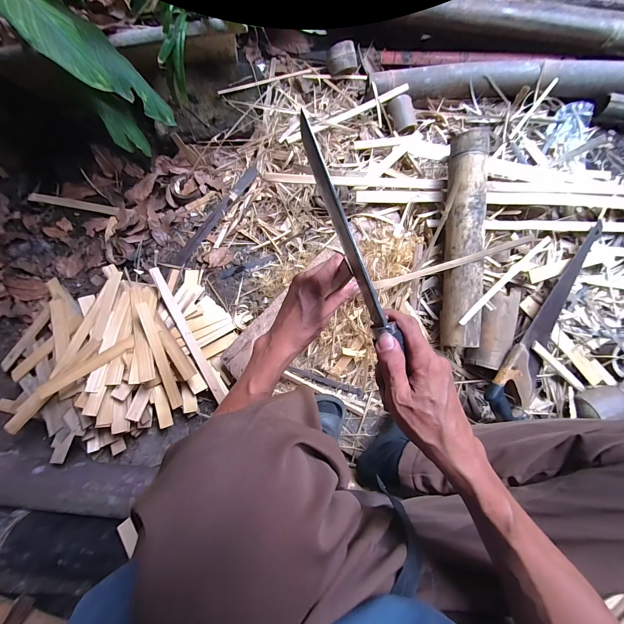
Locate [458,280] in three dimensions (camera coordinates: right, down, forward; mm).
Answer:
(302, -66, 591)

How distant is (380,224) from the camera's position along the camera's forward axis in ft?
2.19

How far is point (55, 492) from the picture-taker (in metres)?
0.55

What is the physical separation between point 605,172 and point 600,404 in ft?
1.91

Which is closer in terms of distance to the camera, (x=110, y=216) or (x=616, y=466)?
(x=616, y=466)

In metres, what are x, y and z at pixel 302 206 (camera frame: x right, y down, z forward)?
(-0.025, -0.270, 0.731)

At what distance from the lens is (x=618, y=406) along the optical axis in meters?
0.57

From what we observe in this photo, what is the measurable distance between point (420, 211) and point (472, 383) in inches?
16.62

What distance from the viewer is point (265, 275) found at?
2.312ft

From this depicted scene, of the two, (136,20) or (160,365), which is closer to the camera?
(160,365)

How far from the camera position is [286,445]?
6.14 inches

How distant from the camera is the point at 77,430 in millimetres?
563

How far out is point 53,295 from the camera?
0.65 metres

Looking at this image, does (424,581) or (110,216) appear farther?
(110,216)

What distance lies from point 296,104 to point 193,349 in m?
0.71

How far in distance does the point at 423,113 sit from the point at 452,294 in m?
0.54

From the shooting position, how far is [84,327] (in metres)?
0.61

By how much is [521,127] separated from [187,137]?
86.7 centimetres

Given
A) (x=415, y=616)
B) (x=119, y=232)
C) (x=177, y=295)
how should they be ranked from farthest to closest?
(x=119, y=232), (x=177, y=295), (x=415, y=616)

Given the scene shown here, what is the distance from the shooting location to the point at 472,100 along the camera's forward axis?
77.7 cm

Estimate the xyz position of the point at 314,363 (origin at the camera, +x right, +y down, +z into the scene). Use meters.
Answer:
(0.006, 0.121, 0.671)

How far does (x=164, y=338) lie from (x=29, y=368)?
1.029 feet

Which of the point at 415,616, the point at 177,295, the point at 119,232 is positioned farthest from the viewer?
the point at 119,232
